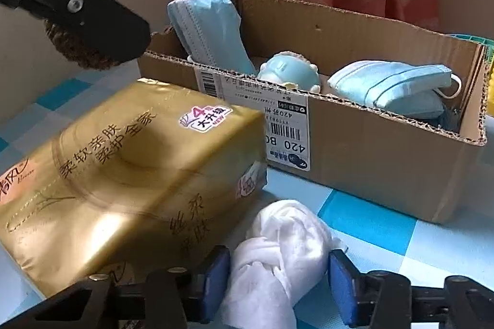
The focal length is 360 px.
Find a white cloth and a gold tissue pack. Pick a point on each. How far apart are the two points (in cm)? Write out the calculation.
White cloth: at (282, 256), depth ≈ 13.1 cm
Gold tissue pack: at (148, 180), depth ≈ 13.9 cm
Offset across the image ≈ 6.1 cm
Depth offset = 13.9 − 13.1 = 0.8 cm
Straight-line distance = √(offset across the image² + depth offset²) = √(6.1² + 0.8²) = 6.2 cm
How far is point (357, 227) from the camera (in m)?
0.198
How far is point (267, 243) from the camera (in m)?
0.134
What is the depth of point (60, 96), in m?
0.325
